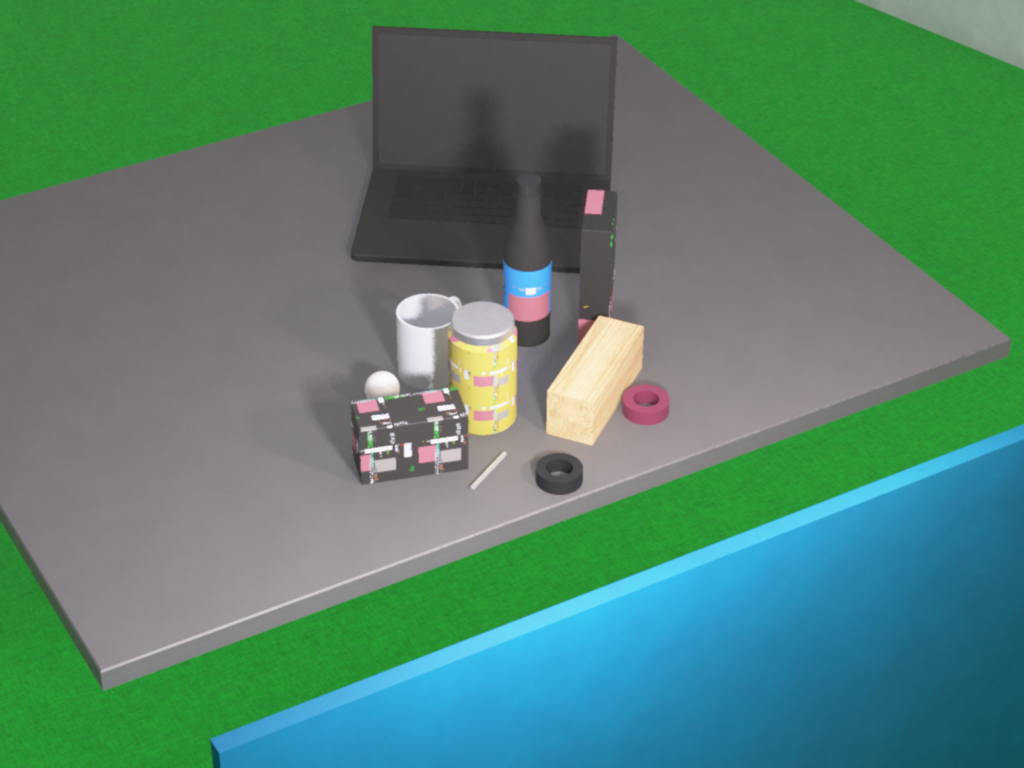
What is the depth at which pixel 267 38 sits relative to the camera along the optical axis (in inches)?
216.63

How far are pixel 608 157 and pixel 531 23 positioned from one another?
2509 mm

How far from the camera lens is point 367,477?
2.616 m

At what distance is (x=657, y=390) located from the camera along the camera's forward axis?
2743mm

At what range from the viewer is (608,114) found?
122.48 inches

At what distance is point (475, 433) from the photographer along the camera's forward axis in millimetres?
2691

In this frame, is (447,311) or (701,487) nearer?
(447,311)

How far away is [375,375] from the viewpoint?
272.6cm

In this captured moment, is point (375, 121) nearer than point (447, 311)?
No

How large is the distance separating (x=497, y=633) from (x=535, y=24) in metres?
3.648

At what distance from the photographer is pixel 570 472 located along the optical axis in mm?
2636

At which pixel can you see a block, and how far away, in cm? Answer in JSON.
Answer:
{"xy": [594, 380], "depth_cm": 268.2}

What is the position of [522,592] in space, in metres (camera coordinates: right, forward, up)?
(0.018, 3.874, -0.362)

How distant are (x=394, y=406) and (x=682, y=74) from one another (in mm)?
2917

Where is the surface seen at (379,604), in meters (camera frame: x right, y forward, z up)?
(-0.228, 3.847, -0.380)

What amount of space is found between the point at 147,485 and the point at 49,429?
0.170 m

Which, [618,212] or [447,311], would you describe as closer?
[447,311]

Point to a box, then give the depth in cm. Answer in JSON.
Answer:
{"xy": [409, 435], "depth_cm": 259.4}

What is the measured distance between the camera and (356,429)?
2.598m
